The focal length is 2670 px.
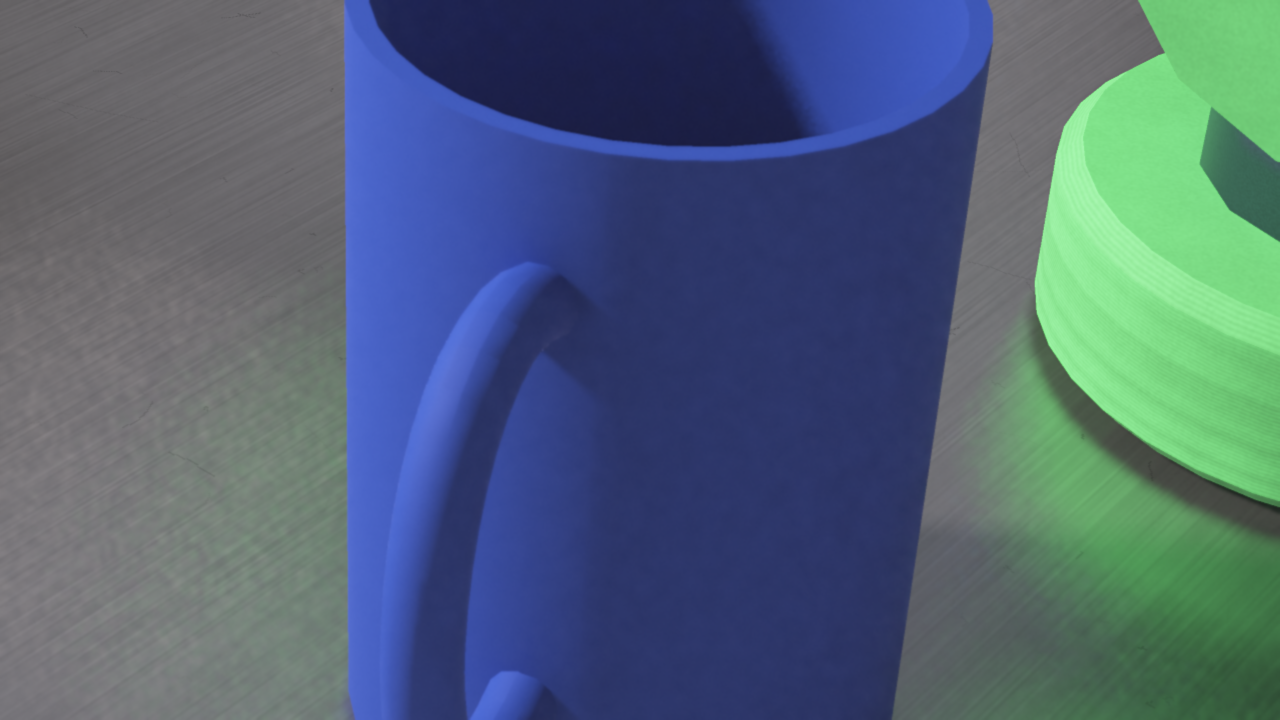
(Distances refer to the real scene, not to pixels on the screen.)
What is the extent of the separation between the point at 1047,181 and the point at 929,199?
0.682 feet

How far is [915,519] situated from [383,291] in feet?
0.27

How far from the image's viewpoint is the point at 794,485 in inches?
13.06

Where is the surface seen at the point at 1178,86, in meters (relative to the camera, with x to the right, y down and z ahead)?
(0.098, -0.050, 0.485)

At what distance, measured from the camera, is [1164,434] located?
1.454 ft

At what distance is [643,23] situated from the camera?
14.85 inches

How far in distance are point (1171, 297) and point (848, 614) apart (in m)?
0.11

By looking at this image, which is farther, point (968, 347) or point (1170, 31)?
point (968, 347)

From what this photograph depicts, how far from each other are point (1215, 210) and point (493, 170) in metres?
0.18

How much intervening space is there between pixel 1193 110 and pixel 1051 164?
0.06 meters

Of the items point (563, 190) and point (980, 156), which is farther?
point (980, 156)

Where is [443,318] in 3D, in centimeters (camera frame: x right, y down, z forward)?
(-2.4, -0.5, 32.3)

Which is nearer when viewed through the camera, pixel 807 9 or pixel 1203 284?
pixel 807 9

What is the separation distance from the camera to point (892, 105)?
36.4 cm

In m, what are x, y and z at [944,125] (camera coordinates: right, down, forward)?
(0.036, -0.028, 0.317)

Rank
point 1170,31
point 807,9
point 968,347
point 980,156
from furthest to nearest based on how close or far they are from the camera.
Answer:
1. point 980,156
2. point 968,347
3. point 1170,31
4. point 807,9

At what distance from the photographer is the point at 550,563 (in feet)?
1.10

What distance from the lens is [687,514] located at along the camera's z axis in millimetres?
329

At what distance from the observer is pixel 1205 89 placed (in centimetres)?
41.8

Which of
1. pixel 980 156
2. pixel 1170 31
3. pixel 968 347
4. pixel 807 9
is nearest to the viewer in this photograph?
pixel 807 9

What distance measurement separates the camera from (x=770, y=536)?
335 millimetres

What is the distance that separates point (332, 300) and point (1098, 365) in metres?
0.14

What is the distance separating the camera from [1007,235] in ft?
1.66
